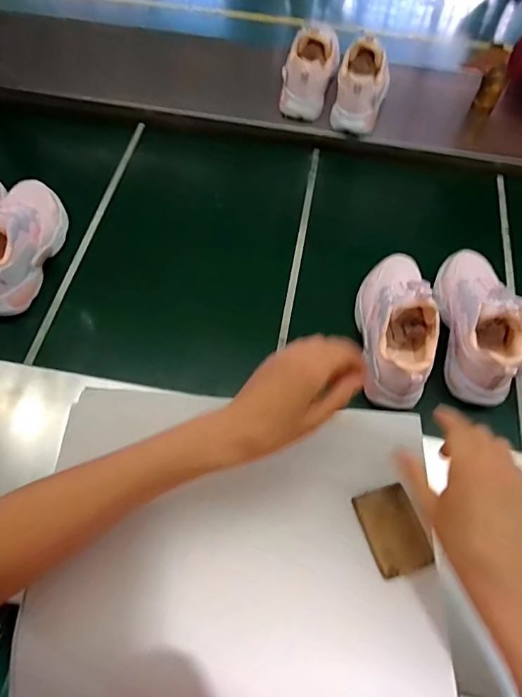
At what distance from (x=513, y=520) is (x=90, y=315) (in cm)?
53.1

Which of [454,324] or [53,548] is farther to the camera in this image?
[454,324]

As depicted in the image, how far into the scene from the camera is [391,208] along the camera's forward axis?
0.691 meters

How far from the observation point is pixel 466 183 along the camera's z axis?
73.1cm

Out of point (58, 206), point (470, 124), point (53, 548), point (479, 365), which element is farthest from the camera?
point (470, 124)

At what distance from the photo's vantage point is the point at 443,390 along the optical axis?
584 mm

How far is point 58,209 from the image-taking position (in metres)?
0.655

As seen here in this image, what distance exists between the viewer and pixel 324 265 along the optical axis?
0.650 metres

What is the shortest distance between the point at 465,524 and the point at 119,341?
0.469 meters

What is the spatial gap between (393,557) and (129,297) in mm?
458

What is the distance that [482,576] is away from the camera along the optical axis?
303 millimetres

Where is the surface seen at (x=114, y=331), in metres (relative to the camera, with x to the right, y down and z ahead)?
(-0.202, -0.024, 0.609)

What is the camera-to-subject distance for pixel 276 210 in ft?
2.268

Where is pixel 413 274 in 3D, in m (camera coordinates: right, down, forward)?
(0.201, -0.097, 0.584)

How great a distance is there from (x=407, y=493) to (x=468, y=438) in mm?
90

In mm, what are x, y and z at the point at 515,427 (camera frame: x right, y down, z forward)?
(312, 96, 543)

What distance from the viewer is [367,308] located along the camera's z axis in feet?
1.879

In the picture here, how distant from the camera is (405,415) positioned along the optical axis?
0.461 metres

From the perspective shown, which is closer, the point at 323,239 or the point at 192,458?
the point at 192,458

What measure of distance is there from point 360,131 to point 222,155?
0.232m

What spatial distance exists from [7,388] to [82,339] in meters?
0.590

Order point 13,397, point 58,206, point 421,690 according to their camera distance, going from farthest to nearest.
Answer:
point 13,397 > point 58,206 > point 421,690

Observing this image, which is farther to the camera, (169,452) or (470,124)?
(470,124)
